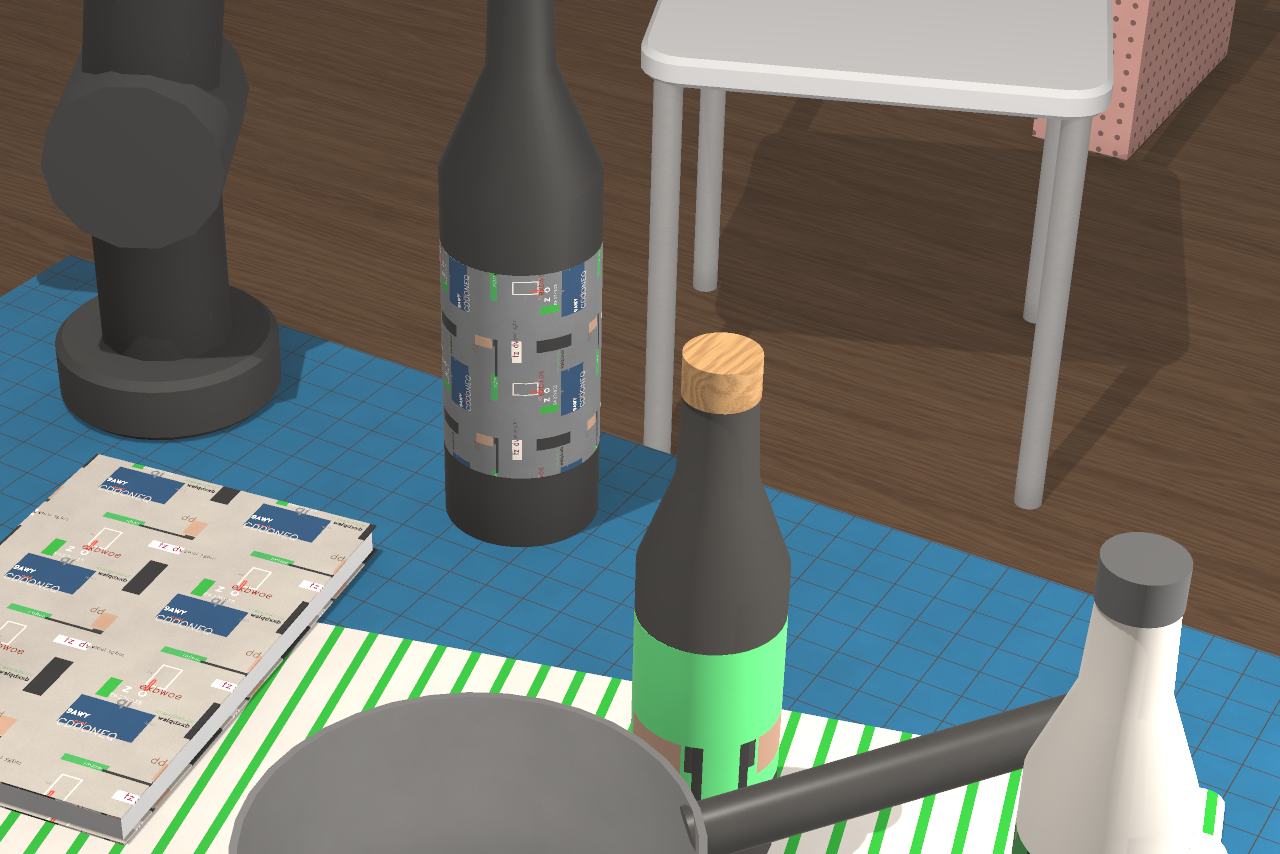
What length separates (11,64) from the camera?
3.36 metres

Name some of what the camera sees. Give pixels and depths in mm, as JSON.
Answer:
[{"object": "book", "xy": [147, 632], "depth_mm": 1118}]

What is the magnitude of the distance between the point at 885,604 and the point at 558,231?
0.24 metres

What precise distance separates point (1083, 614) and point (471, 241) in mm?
336

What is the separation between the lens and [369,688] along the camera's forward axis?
1112 millimetres

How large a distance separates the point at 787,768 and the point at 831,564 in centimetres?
15.7

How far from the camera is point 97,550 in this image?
1170mm

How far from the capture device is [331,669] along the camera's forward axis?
3.682 ft

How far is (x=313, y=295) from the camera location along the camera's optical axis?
2.85 m

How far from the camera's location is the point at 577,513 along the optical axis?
1214 mm

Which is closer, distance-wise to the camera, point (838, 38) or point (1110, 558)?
point (1110, 558)

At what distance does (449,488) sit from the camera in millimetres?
1219

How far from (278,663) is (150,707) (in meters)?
0.07

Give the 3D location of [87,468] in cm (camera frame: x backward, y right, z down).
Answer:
(-122.9, -27.2, 2.0)

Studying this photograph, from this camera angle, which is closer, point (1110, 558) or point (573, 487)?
point (1110, 558)

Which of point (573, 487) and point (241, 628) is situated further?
point (573, 487)

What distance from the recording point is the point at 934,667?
44.76 inches

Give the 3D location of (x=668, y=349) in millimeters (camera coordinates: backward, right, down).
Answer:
(-2486, 28, -77)
